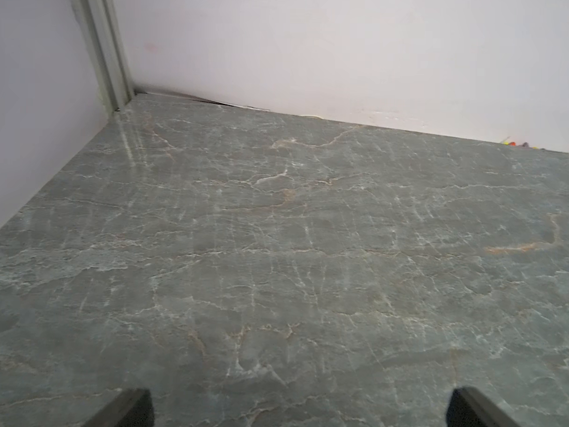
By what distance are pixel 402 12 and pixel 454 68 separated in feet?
0.313

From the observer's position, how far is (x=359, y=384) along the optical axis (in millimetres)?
187

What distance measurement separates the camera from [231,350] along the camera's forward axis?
0.648 feet

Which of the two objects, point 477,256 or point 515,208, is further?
point 515,208

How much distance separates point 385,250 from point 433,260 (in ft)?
0.132

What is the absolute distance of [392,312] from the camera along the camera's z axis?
0.732 ft

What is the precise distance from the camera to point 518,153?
1.308 feet

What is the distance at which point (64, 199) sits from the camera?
11.20 inches

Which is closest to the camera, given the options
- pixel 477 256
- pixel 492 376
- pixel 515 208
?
pixel 492 376

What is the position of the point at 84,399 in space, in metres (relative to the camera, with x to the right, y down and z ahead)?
(-0.111, 0.097, 0.175)

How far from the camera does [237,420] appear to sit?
17.1cm

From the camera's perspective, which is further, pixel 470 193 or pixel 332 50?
pixel 332 50

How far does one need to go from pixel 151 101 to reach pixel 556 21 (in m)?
0.495

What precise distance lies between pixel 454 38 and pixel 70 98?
45.3cm

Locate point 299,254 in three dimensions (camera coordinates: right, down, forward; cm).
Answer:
(1.3, 3.2, 25.7)

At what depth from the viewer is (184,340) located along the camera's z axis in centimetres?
20.1

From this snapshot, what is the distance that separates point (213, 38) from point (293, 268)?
1.042 ft

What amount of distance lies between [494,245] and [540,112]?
0.259m

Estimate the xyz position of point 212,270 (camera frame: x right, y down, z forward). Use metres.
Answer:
(-0.054, 0.041, 0.241)

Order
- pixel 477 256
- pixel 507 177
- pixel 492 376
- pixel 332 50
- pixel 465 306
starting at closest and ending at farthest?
1. pixel 492 376
2. pixel 465 306
3. pixel 477 256
4. pixel 507 177
5. pixel 332 50

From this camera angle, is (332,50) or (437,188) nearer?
(437,188)

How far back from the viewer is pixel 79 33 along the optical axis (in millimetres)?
380

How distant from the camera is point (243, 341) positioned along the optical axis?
0.202m
